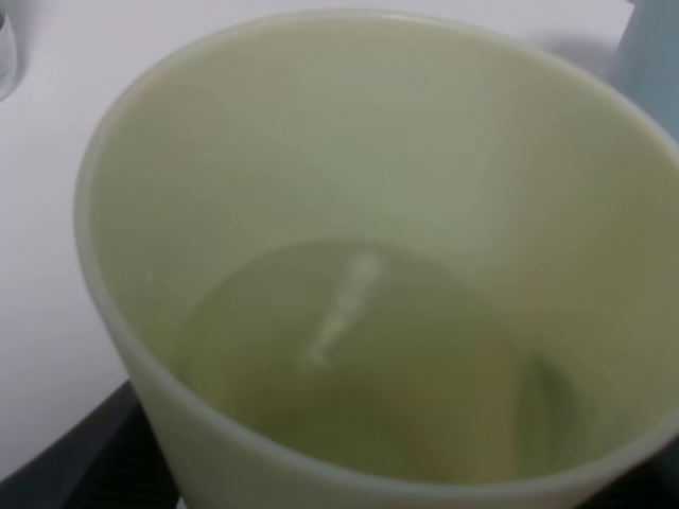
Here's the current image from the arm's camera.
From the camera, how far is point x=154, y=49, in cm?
32.8

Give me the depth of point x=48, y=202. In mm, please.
241

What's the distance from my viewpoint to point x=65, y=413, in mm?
182

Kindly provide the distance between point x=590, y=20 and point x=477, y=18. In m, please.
0.073

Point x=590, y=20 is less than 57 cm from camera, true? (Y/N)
Y

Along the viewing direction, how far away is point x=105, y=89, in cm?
29.7

